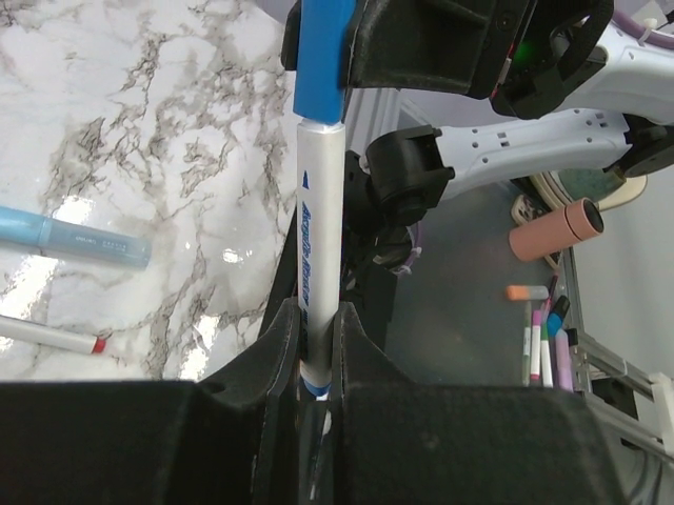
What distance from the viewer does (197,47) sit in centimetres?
47.6

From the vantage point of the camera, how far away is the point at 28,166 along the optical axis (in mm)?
330

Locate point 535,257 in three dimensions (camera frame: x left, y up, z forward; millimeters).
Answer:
(-344, 1, 721)

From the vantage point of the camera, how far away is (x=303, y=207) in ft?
0.358

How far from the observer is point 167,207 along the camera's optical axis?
1.269 ft

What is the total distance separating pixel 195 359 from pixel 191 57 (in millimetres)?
338

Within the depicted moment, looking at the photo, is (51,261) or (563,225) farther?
(563,225)

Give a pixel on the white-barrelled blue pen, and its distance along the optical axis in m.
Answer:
(316, 231), 0.111 m

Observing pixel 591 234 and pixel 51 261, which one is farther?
pixel 591 234

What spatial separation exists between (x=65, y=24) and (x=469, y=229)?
1.896 ft

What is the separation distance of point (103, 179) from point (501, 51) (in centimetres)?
34.2

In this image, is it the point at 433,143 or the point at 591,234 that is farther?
the point at 591,234

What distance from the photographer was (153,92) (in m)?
0.421

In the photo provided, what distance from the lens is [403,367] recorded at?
48.7 centimetres

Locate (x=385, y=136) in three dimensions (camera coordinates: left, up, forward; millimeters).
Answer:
(-46, 122, 414)

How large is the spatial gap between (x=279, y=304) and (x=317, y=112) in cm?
34.1

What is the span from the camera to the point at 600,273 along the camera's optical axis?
92.60 inches

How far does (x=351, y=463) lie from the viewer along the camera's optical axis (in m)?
0.030
